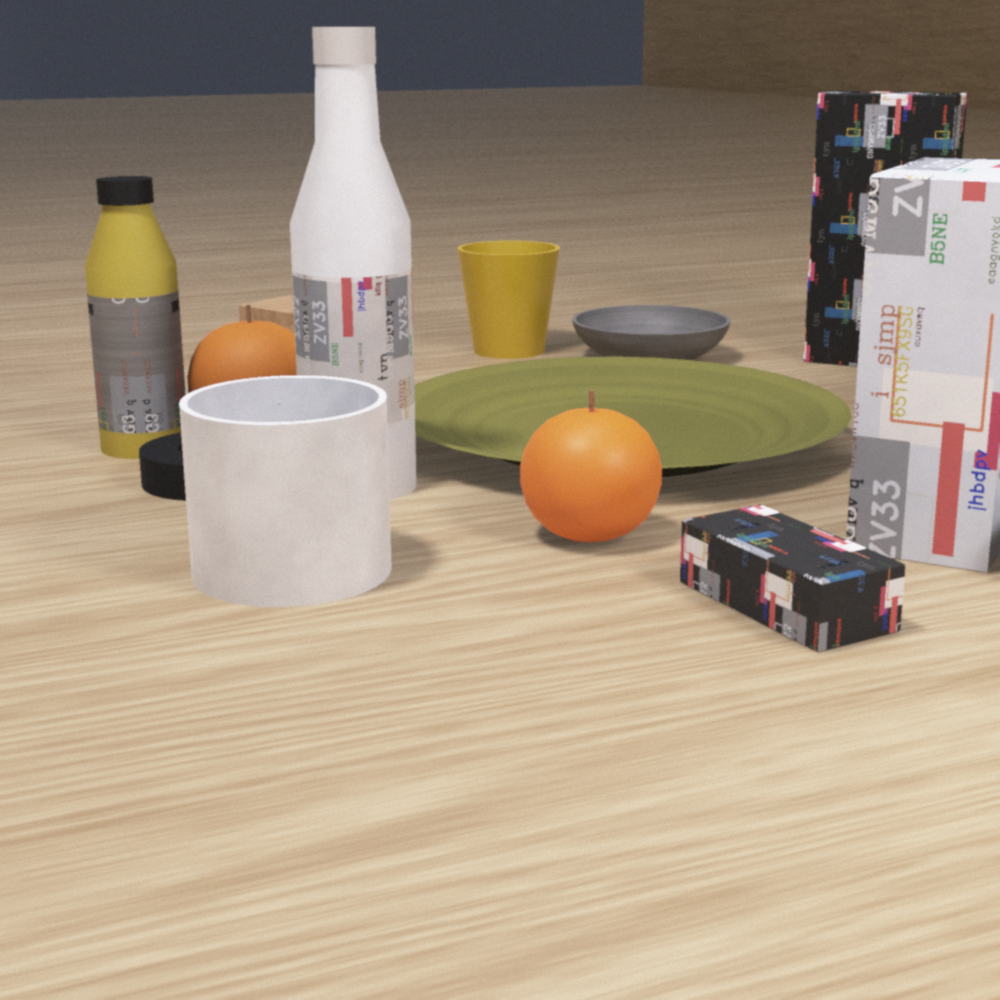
Relative to the camera, pixel (804,219) sits at a depth of 186 centimetres.
In this image, the depth of pixel (367,56) is roughly 73 centimetres.
Weighing the cup near (508,295) against the bottle near (355,247) for camera distance, the nearer is the bottle.
The actual distance between the cup near (508,295) and pixel (116,455) is close to 34 centimetres.
